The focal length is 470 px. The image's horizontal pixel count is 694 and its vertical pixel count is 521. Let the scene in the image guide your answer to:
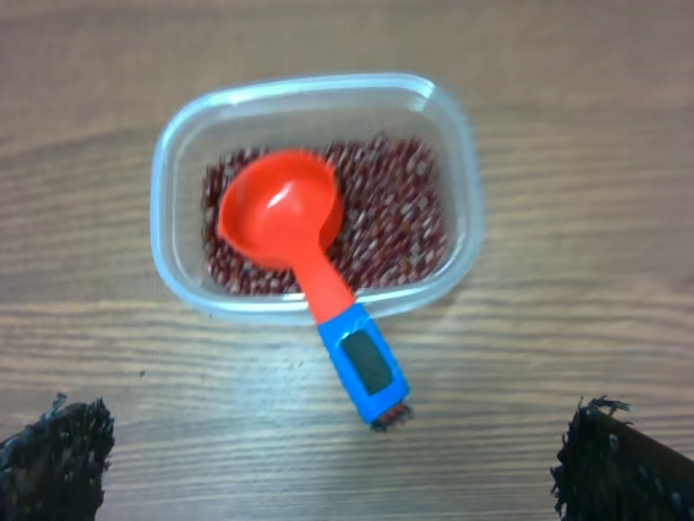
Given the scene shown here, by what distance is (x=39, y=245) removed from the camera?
1.004 ft

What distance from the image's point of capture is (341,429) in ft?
0.900

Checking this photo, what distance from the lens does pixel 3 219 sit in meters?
0.311

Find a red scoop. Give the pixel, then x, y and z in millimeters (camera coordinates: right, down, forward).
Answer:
(281, 217), at (-37, -24, 263)

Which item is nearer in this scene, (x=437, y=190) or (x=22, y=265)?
(x=437, y=190)

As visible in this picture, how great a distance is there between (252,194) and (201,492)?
0.573 feet

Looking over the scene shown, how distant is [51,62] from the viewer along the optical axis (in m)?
0.333

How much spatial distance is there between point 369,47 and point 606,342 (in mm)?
243

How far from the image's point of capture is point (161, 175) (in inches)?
9.07

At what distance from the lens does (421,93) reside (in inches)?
9.21

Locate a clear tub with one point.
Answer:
(453,159)

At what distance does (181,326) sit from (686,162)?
333mm

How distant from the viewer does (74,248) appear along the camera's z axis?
30.5cm

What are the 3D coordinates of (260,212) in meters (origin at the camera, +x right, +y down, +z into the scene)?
(-0.049, -0.027, 0.266)

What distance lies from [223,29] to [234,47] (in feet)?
0.056

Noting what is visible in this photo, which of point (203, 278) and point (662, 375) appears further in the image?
point (662, 375)

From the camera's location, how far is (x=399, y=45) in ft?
1.056

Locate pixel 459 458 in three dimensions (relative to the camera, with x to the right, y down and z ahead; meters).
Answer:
(0.064, 0.112, 0.268)

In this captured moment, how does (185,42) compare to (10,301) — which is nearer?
(10,301)
